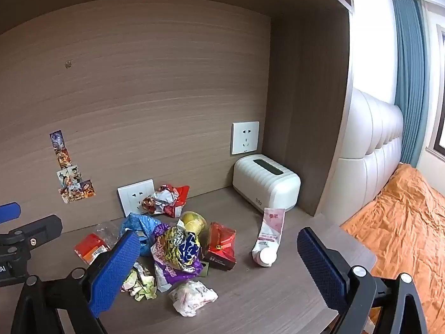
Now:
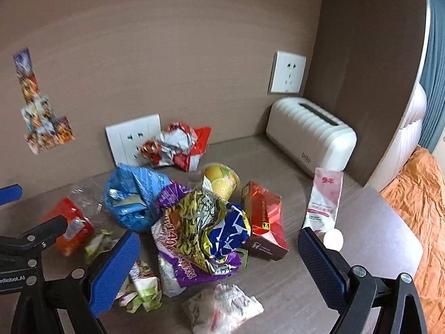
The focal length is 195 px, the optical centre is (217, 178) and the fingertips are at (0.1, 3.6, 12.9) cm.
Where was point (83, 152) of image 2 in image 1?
[102, 203]
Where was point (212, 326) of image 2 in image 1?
[183, 301]
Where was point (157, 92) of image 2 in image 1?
[150, 164]
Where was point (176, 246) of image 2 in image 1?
[163, 255]
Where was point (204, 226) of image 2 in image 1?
[178, 245]
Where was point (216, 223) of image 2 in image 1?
[183, 242]
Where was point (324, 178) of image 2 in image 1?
[270, 214]
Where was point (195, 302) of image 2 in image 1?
[175, 291]
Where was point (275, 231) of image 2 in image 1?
[226, 251]
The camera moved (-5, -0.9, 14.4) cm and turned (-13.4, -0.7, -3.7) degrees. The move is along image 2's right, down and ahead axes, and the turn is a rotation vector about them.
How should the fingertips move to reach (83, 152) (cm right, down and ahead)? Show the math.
Same point in image 1: (102, 203)
Lens distortion: too large to triangulate
Estimated depth ≈ 25.7 cm
Right of the camera ≈ -21.6 cm
Down from the camera ≈ -4.2 cm
From the fingertips = (right, down, depth) - fingertips = (-21.6, -4.2, 25.7) - (0.1, 3.6, 12.9) = (-21.7, -7.8, 12.8) cm
Would closing now pinch that exact spot? no
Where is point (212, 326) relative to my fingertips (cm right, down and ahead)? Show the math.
Same point in image 1: (183, 301)
Lens distortion: noticeable, but triangulation still works here
Without the rotation = (183, 301) rotated by (13.4, 0.7, 3.7) degrees = (183, 242)
Disparity in y = 242 - 326 = -84 px
Pixels from centre = 242 - 178 = 64 px
Depth = (focal length * move down - pixels from centre * move ahead) / disparity = (195 * (-0.9) - 64 * 14.4) / (-84) = (-175.5 - 921.6) / (-84) = -1097.1 / (-84) = 13.1 cm
Right of the camera ≈ -0.4 cm
Down from the camera ≈ 12.6 cm
From the fingertips = (right, down, depth) - fingertips = (-0.4, 12.6, 13.1) - (0.1, 3.6, 12.9) = (-0.5, 9.0, 0.2) cm
Would closing now pinch that exact spot? no
